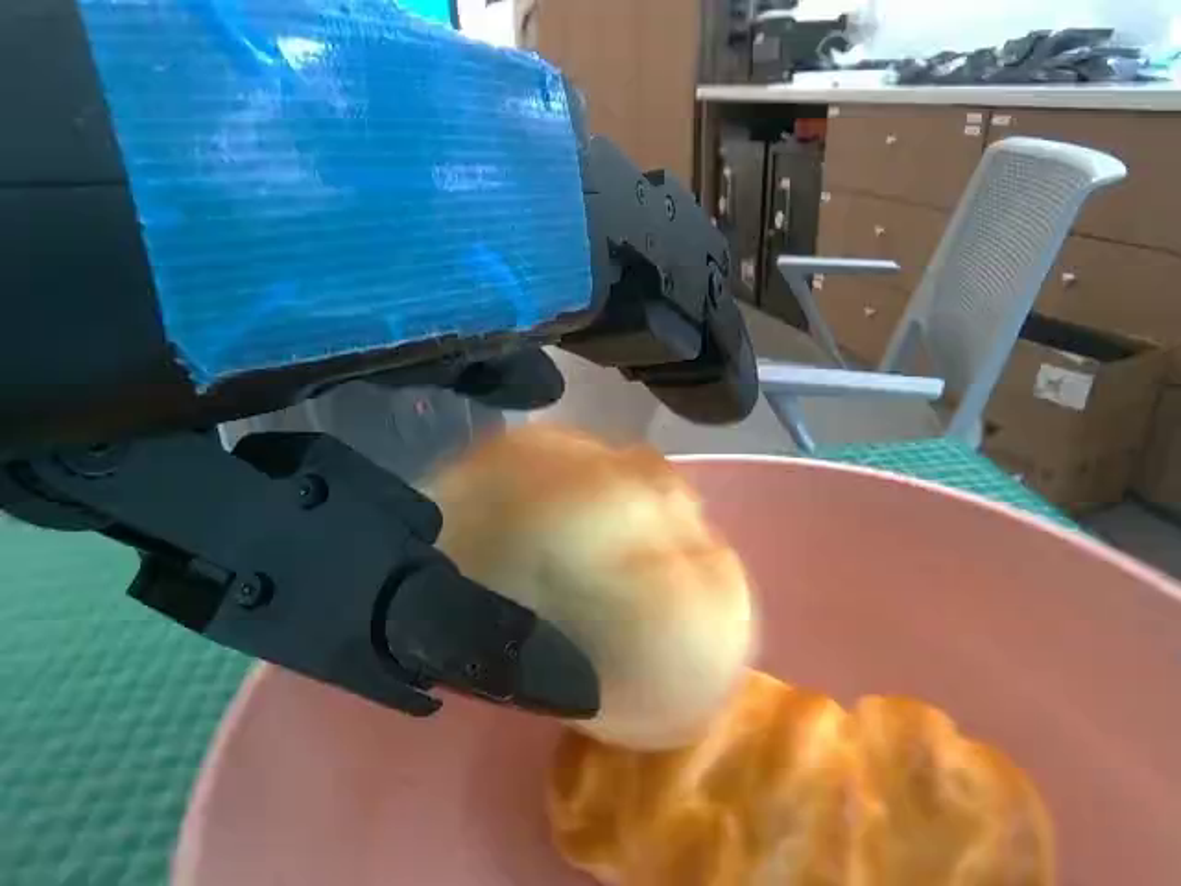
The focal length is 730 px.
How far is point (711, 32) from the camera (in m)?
3.396
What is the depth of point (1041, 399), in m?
1.589
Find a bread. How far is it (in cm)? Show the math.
Position in the image: (801, 792)
Endpoints: (550, 778), (1026, 778)
Size in pixels = 1026 - 550 = 476 px
Physical size ~ 10.6 cm
Distance = focal length * physical size / size in pixels = 730 * 10.6 / 476 = 16.3 cm
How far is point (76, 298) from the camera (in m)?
0.051
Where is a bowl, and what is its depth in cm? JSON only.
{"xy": [936, 595], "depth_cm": 19.6}
